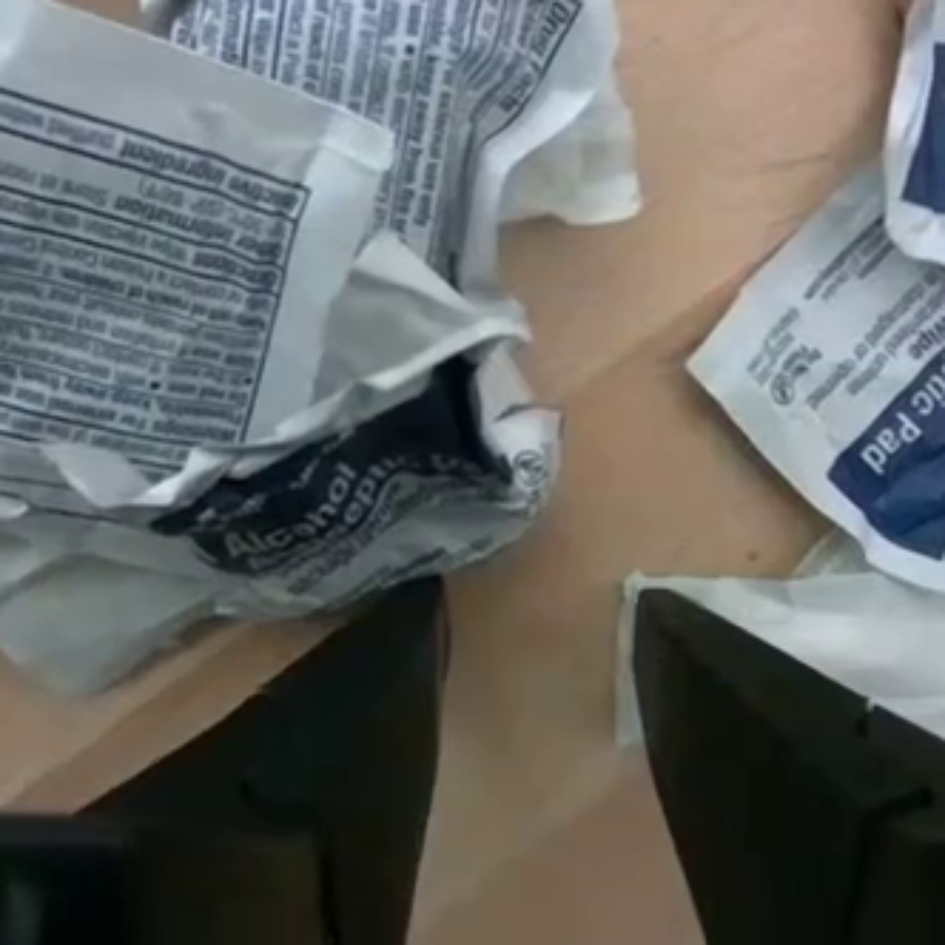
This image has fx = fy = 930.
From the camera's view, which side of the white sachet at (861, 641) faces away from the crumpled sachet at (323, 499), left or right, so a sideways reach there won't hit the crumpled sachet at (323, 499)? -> right
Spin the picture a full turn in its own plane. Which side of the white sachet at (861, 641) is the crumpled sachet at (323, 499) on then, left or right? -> left
